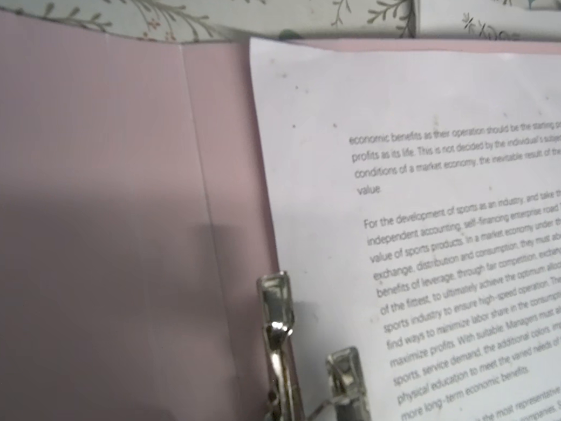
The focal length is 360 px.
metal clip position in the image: (280, 353)
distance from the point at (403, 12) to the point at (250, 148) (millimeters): 103
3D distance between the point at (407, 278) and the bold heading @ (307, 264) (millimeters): Not in the image
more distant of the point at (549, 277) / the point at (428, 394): point at (549, 277)
